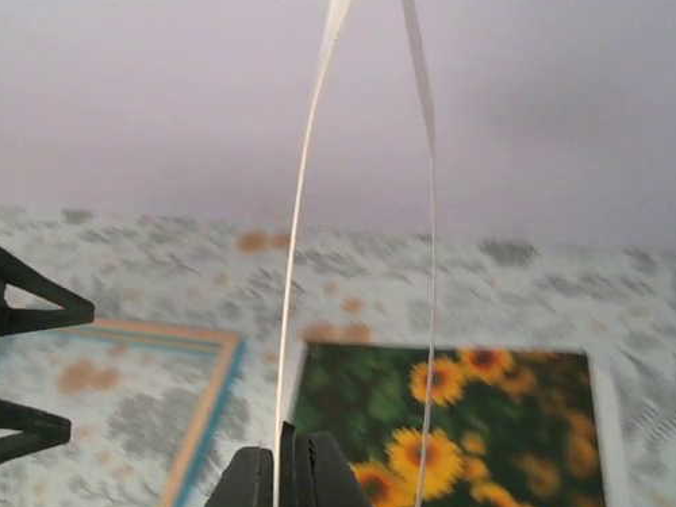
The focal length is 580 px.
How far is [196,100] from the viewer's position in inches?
24.63

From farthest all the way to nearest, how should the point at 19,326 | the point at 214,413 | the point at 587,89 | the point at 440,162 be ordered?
the point at 440,162 > the point at 214,413 > the point at 587,89 > the point at 19,326

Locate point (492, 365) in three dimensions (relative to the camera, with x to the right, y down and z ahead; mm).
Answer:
(141, 105, 558)

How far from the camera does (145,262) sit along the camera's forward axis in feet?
2.43

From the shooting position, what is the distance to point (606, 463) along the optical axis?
48.1cm

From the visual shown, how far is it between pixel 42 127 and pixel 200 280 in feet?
0.98

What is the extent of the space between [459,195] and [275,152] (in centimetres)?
20.5

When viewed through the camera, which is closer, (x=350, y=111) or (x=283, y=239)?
(x=350, y=111)

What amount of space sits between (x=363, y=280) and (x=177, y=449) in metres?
0.27

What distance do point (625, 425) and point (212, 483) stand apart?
1.166 ft

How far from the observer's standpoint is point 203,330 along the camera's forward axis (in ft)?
2.10

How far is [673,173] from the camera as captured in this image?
55.2cm

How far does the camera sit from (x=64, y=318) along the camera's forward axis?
360mm

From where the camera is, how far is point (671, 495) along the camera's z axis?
0.46 m

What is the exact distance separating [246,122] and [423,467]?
1.284 feet

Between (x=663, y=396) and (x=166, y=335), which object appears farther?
(x=166, y=335)

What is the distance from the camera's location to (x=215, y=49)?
569 mm

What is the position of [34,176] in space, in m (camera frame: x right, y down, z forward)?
(-0.452, -0.116, 0.816)

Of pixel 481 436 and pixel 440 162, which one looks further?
pixel 440 162

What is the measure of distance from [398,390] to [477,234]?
0.21 meters

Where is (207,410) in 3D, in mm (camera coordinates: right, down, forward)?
(-132, 158, 568)

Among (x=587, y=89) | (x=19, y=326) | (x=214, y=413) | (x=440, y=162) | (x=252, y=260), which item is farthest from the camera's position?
(x=252, y=260)

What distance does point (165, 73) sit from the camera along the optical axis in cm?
60.8
